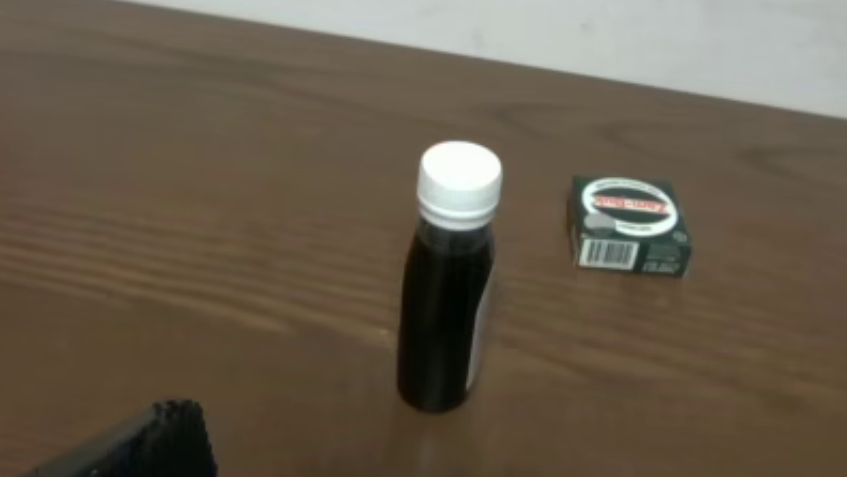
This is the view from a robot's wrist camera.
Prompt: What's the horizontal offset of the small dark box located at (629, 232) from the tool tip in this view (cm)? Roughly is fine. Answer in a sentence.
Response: With respect to the gripper tips, the lateral displacement of the small dark box located at (629, 232) is 6 cm to the right.

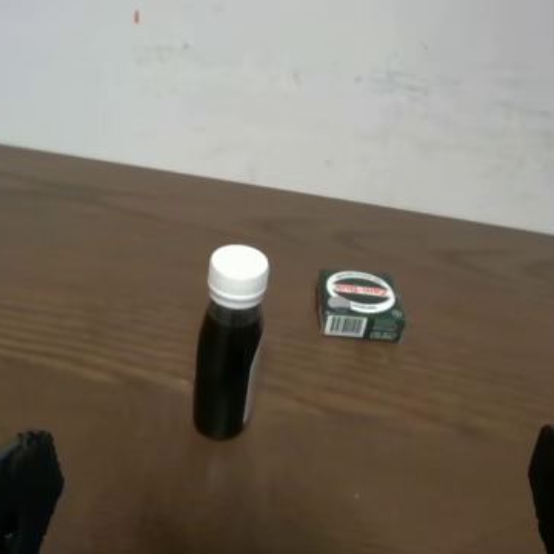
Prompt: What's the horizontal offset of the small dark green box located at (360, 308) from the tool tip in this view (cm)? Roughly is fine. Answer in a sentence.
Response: With respect to the gripper tips, the lateral displacement of the small dark green box located at (360, 308) is 6 cm to the right.

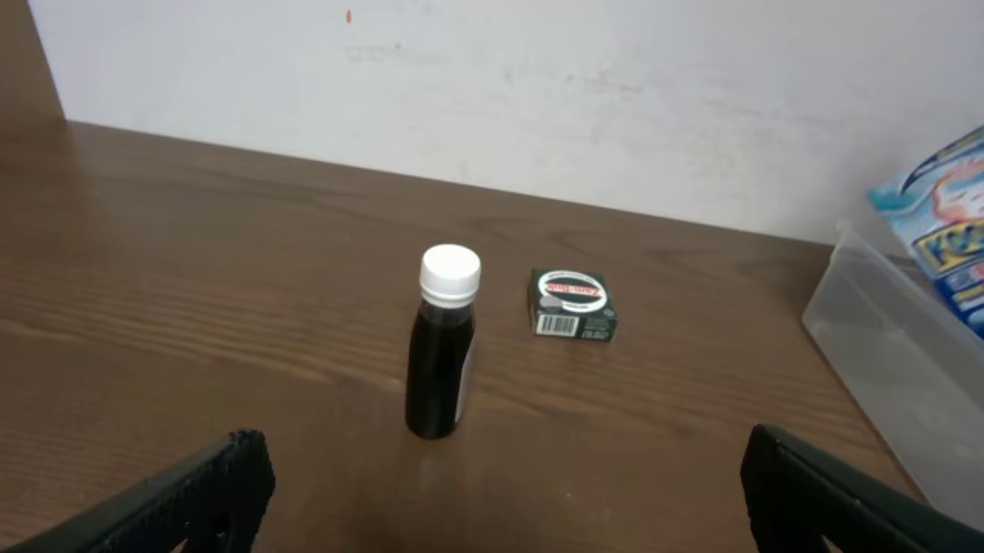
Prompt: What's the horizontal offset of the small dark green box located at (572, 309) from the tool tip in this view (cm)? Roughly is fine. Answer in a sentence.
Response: With respect to the gripper tips, the lateral displacement of the small dark green box located at (572, 309) is 6 cm to the right.

